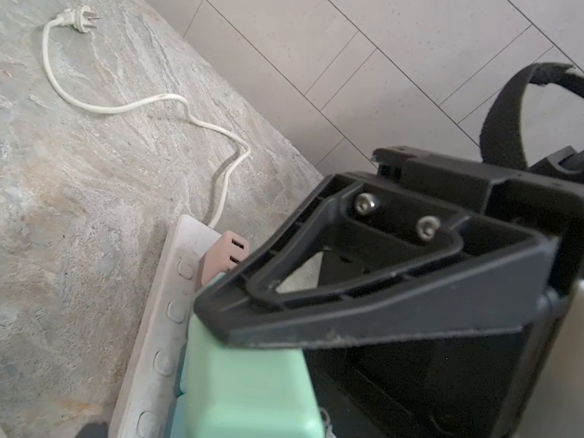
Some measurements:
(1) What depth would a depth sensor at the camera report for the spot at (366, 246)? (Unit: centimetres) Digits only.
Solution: 12.8
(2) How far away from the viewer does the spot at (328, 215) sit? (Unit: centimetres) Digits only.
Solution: 13.0
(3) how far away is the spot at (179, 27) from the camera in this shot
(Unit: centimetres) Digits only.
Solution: 69.0
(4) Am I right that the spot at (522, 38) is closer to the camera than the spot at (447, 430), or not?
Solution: No
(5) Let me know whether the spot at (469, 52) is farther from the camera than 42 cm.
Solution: Yes
